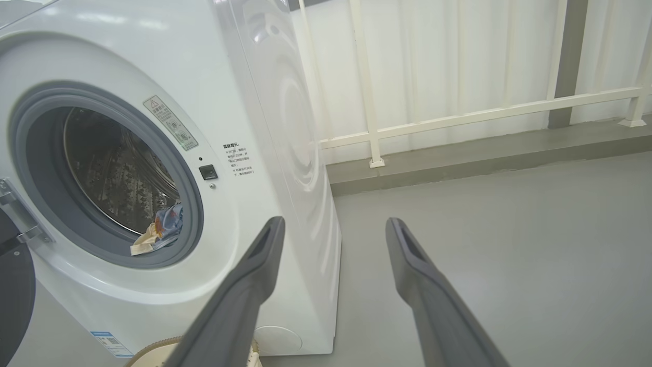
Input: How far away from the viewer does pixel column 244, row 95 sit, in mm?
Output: 331
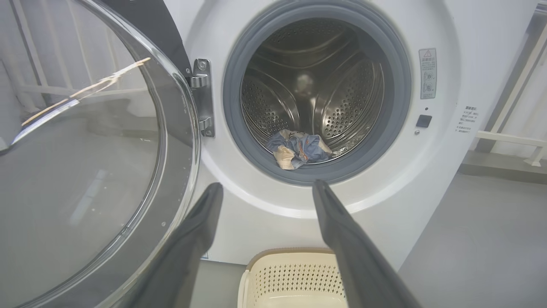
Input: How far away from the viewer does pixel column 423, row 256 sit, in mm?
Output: 694
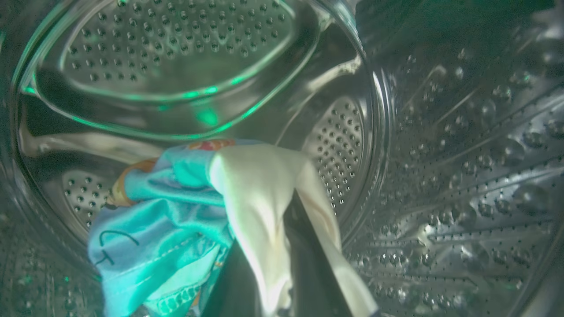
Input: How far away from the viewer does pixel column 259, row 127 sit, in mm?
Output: 309
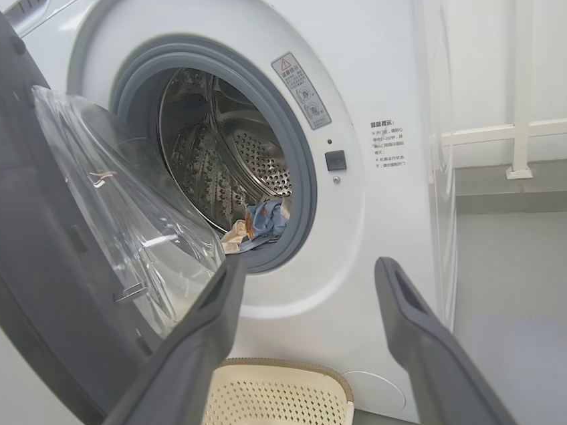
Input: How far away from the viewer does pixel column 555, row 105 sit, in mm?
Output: 1041
